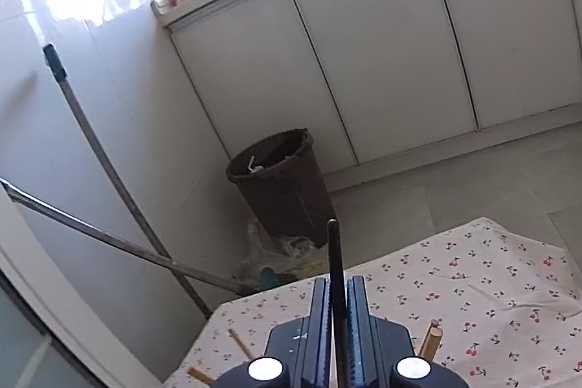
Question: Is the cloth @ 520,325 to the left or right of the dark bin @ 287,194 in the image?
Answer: right

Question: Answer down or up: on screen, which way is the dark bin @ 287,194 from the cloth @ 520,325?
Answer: up

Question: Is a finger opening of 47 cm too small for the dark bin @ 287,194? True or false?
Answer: false

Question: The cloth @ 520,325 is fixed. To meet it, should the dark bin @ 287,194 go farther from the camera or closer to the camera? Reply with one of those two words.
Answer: closer

